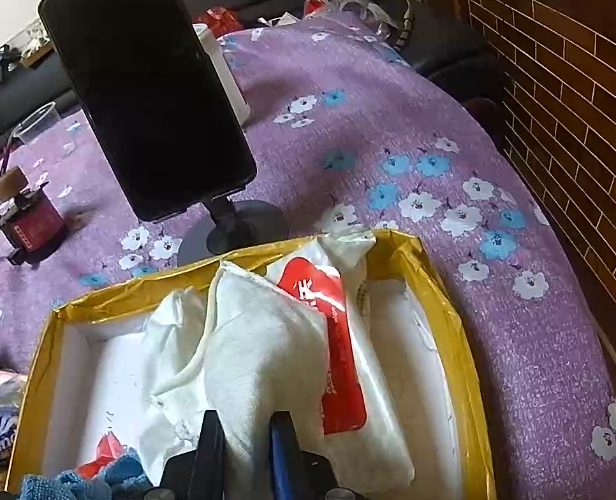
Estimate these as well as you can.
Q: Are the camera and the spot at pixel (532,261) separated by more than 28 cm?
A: no
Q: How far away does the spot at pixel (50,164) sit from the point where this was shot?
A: Roughly 48.0 cm from the viewpoint.
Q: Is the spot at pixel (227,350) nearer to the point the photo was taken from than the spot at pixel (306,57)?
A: yes
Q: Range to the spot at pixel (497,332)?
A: About 17.5 cm.
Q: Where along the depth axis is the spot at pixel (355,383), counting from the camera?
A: I'd estimate 14.6 cm.
